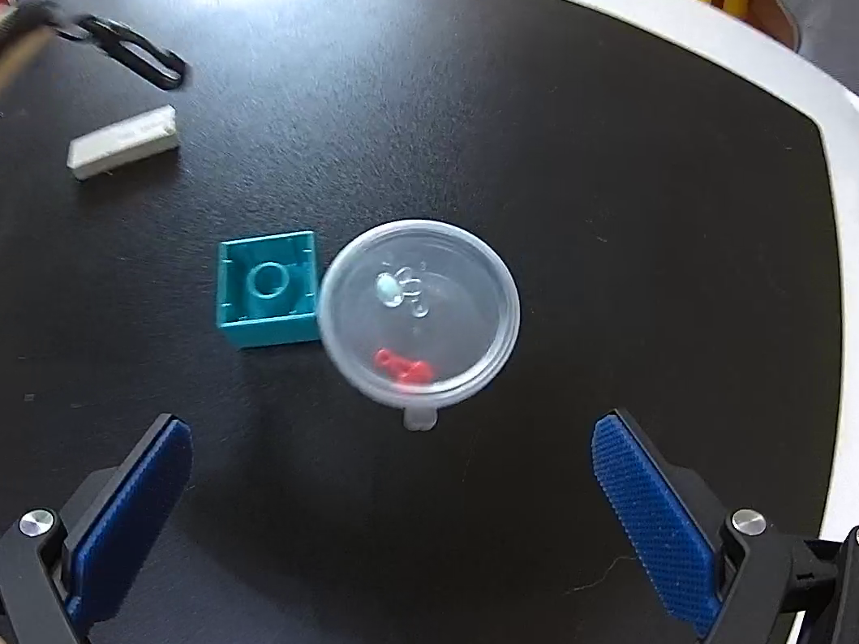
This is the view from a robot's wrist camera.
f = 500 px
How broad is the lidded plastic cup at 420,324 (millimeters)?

roughly 60 millimeters

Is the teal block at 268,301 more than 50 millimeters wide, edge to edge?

No

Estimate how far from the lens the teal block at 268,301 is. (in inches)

About 6.0 inches.

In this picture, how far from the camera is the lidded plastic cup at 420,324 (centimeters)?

Somewhere near 14.7 centimeters.

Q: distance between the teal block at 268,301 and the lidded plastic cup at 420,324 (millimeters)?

Just about 47 millimeters.

